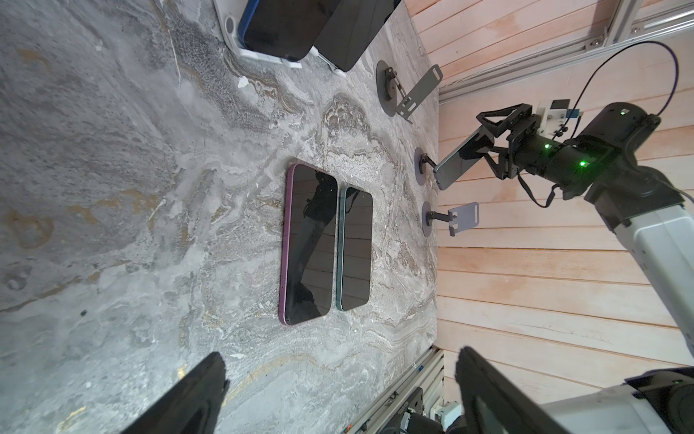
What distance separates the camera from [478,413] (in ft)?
0.265

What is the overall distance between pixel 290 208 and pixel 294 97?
109 mm

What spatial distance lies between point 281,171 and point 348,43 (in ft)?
0.519

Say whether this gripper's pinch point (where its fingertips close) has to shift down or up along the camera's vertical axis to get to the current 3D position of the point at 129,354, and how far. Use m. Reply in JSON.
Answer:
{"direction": "down", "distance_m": 0.019}

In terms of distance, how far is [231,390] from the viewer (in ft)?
0.615

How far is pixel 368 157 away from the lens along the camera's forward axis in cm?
37.0

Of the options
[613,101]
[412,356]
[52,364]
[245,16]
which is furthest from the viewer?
[613,101]

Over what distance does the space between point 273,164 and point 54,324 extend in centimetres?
16.4

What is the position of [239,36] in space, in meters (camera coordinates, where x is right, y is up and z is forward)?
(-0.073, 0.127, 0.176)

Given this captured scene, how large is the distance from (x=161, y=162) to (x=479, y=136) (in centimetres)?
54.7

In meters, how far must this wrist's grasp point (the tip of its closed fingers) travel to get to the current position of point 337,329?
0.215

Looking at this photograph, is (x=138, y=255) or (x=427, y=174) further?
(x=427, y=174)

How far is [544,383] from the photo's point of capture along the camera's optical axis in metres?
0.587

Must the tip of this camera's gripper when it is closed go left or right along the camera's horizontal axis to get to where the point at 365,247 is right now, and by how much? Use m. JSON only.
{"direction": "right", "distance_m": 0.036}

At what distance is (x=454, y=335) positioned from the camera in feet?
2.320

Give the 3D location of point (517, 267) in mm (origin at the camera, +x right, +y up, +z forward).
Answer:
(464, -107, 635)

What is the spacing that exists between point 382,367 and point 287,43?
42.3cm

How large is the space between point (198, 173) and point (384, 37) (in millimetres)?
418

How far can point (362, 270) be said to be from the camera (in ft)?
1.096

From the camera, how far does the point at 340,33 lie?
0.833ft

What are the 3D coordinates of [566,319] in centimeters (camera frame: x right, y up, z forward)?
(53.5, -20.9, 57.4)

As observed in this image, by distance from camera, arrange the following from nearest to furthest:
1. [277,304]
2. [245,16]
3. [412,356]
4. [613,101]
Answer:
[245,16] → [277,304] → [412,356] → [613,101]

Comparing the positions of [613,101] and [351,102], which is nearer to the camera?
[351,102]

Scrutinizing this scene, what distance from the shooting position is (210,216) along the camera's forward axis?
0.178m

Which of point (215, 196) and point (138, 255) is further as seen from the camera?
point (215, 196)

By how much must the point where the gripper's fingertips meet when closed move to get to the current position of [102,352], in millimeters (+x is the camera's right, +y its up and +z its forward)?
(-127, -13, 36)

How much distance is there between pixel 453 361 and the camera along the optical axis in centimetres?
70.2
